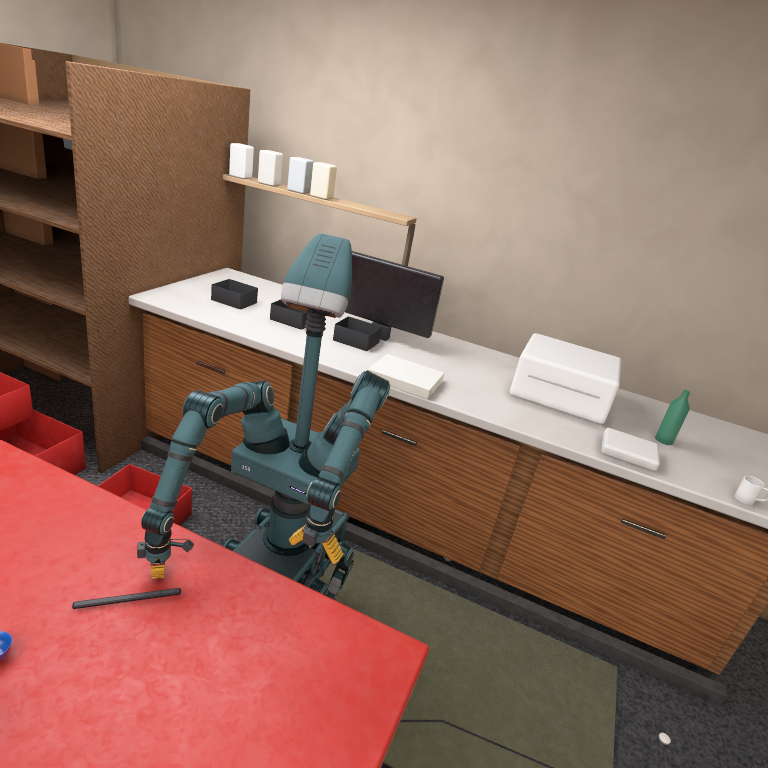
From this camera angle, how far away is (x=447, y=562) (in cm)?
298.9

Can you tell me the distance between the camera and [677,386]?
11.298 ft

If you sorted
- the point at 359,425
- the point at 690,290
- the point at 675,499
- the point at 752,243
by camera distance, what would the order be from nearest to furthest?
the point at 359,425 < the point at 675,499 < the point at 752,243 < the point at 690,290

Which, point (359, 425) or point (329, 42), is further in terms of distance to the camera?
point (329, 42)

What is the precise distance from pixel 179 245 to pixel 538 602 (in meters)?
2.732

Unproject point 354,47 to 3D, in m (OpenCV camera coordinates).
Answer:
(-0.184, -2.093, 3.469)

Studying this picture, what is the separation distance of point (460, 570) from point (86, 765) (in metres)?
2.049

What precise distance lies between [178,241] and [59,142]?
1438 mm

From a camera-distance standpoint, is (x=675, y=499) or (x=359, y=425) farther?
(x=675, y=499)

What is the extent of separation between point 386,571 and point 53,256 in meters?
2.683

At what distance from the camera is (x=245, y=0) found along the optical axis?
11.906ft

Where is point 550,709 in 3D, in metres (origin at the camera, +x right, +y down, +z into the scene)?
(0.689, 1.347, 2.308)

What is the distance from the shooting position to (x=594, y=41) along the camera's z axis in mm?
2980

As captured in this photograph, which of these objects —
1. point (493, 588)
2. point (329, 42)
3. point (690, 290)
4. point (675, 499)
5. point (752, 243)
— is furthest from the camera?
point (329, 42)

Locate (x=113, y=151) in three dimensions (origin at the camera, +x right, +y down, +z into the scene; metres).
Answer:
(-1.242, -1.067, 2.560)

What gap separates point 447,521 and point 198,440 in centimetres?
151.7

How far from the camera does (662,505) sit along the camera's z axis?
2.297 meters

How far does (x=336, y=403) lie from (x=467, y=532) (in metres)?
0.902

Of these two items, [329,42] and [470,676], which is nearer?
[470,676]

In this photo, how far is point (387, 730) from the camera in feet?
4.500

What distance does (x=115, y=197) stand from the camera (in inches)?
104.35

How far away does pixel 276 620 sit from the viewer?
5.244ft

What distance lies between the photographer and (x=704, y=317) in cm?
324.8
